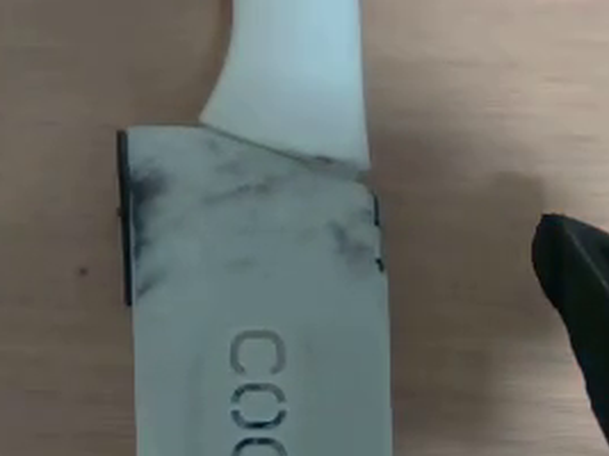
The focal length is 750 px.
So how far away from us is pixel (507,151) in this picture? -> Approximately 17.3 centimetres
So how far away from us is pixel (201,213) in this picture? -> Approximately 12.7 centimetres
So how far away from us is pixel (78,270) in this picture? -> Approximately 15.6 centimetres
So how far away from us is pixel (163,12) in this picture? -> Approximately 16.8 centimetres
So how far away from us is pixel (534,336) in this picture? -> Approximately 16.9 centimetres
